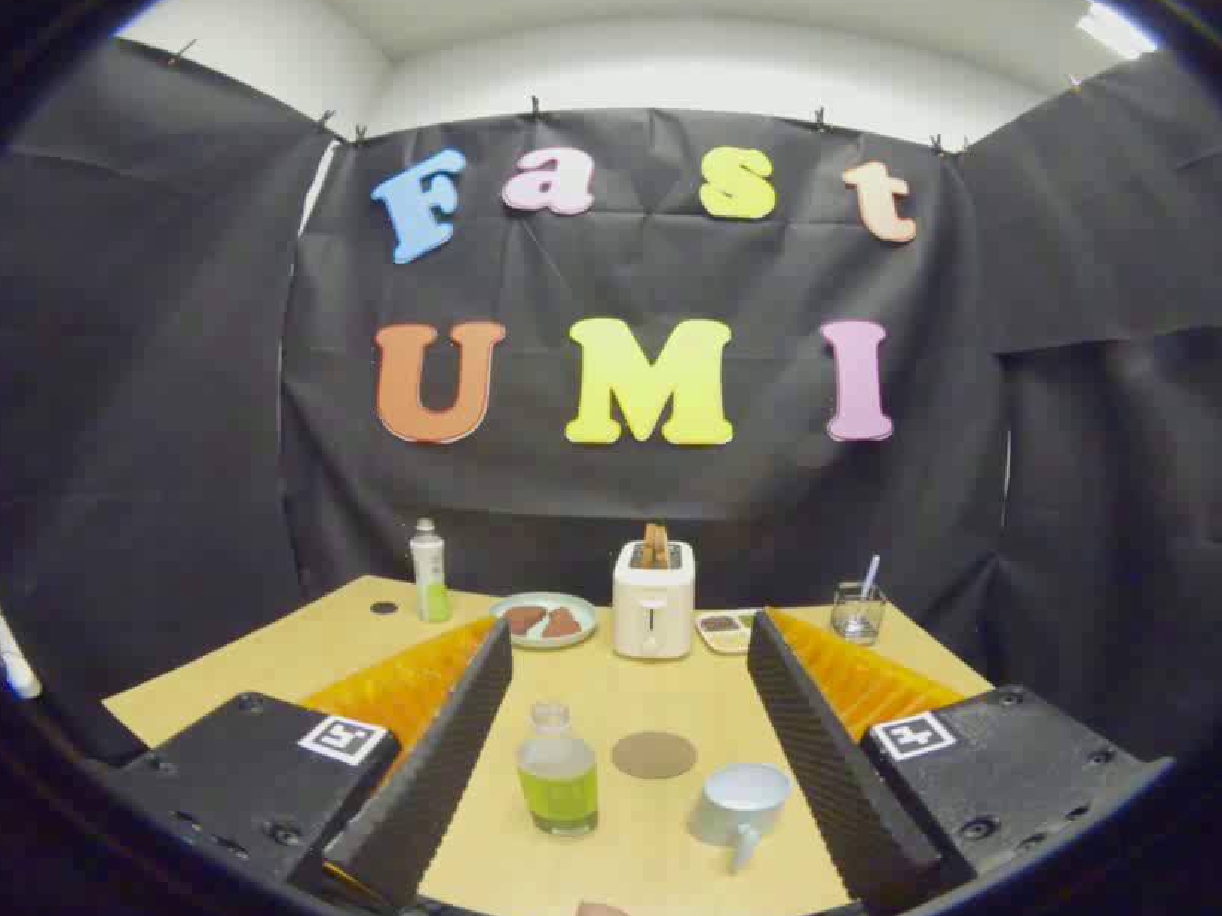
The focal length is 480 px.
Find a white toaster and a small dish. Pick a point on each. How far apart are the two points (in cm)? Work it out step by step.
White toaster: at (652, 597), depth ≈ 66.2 cm
Small dish: at (723, 630), depth ≈ 73.5 cm
Offset in the image plane ≈ 16.9 cm
Depth offset = 73.5 − 66.2 = 7.3 cm
Straight-line distance = √(offset in the image plane² + depth offset²) = √(16.9² + 7.3²) = 18.4 cm
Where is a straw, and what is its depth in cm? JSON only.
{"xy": [872, 572], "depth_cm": 73.0}
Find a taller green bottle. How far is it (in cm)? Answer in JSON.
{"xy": [428, 572], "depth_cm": 74.1}
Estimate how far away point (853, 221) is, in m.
0.984
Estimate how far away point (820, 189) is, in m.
0.998
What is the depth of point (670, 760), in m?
0.399
